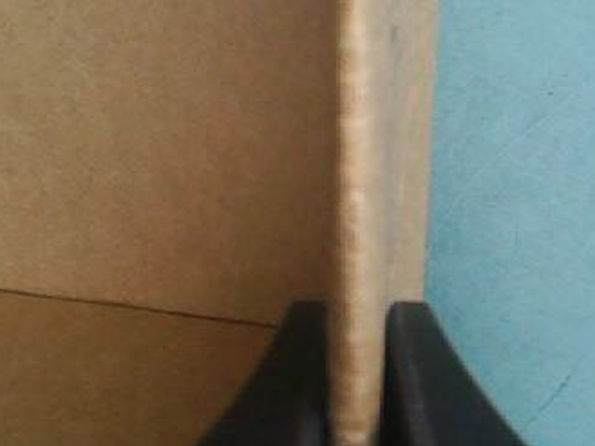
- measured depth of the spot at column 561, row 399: 12.9 inches
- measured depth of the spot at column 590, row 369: 12.9 inches
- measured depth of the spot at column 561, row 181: 13.0 inches
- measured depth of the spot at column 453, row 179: 13.1 inches
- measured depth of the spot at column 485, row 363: 13.0 inches
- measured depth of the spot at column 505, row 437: 3.5 inches
